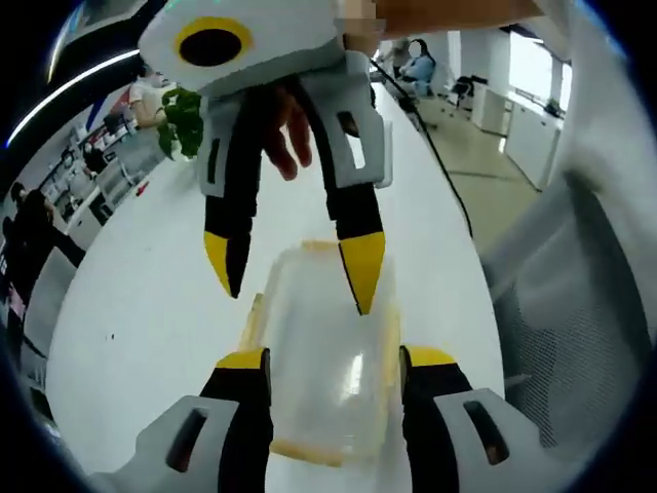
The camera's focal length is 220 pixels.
**I want the one farther from the camera, the surface at (384, 418) or the surface at (205, 260).**
the surface at (205, 260)

**For my depth test, please say which of the surface at (499, 161) and the surface at (451, 122) is the farther object.**
the surface at (451, 122)

**From the surface at (241, 311), how far is the surface at (205, 260)?**
approx. 13 cm

